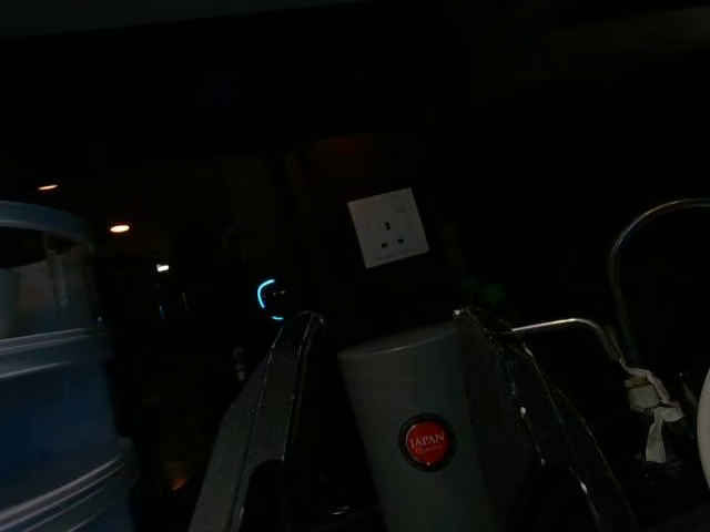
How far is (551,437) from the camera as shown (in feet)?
0.22

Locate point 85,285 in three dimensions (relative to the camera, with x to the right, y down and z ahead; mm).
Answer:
(-243, 21, 389)

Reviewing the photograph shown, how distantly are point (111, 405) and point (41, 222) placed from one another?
0.17 meters

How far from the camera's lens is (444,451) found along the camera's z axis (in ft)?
1.20

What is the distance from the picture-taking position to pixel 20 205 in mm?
341

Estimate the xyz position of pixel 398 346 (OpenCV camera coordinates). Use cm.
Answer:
(2.9, 7.1, 37.6)

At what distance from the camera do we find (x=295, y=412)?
0.07m

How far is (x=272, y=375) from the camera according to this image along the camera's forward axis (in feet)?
0.25

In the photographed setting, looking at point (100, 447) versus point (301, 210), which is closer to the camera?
point (100, 447)

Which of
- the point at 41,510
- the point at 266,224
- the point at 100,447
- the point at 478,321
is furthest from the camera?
the point at 266,224

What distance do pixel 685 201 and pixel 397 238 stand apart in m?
0.31

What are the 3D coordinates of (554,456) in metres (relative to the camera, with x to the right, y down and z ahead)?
(0.027, 0.028, 0.065)

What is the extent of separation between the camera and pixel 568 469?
63 mm

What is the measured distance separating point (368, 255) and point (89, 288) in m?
0.28

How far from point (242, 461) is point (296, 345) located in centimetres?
2.5

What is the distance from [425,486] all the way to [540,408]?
1.100 ft

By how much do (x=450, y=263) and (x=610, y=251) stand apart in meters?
0.18

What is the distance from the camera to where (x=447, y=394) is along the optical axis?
0.37 m

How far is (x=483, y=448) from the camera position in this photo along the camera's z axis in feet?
0.28

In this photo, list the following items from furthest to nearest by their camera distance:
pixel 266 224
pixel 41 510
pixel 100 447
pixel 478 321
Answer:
pixel 266 224
pixel 100 447
pixel 41 510
pixel 478 321

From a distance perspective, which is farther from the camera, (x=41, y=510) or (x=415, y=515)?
(x=415, y=515)

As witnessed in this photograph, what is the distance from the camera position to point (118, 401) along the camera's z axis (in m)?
0.41

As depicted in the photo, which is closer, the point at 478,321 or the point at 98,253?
the point at 478,321
